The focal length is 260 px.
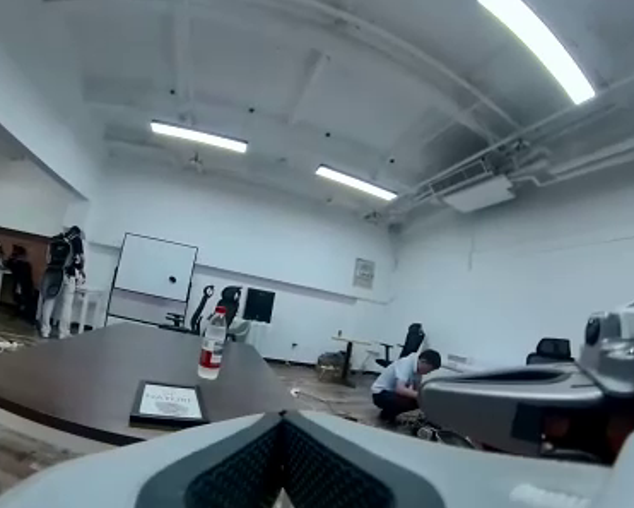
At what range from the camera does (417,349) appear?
4.008 meters

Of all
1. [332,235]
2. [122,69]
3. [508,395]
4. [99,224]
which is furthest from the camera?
[332,235]

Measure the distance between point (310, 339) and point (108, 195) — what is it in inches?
173.45

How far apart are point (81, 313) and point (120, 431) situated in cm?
395.5

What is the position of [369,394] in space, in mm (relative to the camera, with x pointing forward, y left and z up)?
(3543, -842, -2086)

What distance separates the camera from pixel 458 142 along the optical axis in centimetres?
329.3

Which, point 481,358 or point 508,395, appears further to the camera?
point 481,358

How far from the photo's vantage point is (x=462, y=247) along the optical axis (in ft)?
13.170

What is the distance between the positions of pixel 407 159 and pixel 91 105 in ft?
15.291

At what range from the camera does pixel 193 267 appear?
3.898 meters

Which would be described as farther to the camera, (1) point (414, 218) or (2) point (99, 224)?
(1) point (414, 218)

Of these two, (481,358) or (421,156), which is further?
(421,156)

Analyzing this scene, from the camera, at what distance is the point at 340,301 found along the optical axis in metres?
4.947

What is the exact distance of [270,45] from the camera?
235.1 centimetres

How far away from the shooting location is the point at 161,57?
7.734 ft

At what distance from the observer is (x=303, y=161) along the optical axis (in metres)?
4.167

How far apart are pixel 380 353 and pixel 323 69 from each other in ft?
14.832

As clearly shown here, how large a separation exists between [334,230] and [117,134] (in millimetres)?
4224

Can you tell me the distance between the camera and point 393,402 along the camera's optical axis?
8.099 ft

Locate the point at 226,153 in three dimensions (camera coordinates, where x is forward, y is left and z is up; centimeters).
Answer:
(394.7, 142.7, 166.9)

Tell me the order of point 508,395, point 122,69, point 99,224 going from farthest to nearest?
1. point 99,224
2. point 122,69
3. point 508,395

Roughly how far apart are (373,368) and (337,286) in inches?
69.12

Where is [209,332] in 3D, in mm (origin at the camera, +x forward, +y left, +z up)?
(729, 332, -241)
